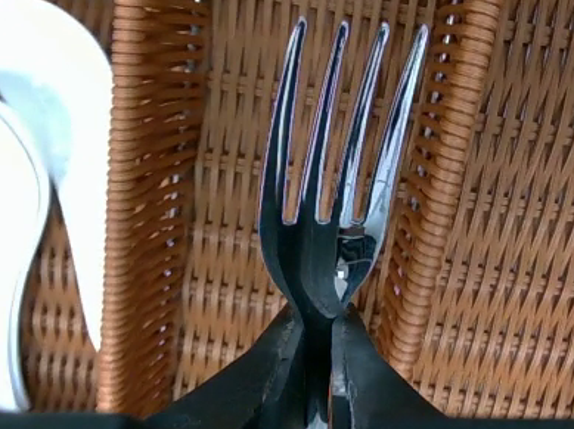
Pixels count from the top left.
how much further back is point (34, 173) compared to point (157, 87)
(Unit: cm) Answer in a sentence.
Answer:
From the camera, point (34, 173) is more distant than point (157, 87) by 2.8 cm.
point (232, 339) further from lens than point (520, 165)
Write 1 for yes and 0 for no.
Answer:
1
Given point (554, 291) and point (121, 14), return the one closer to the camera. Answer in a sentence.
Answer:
The nearer to the camera, of point (554, 291) and point (121, 14), is point (121, 14).
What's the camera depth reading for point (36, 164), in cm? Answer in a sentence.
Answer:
Point (36, 164) sits 20.0 cm from the camera.
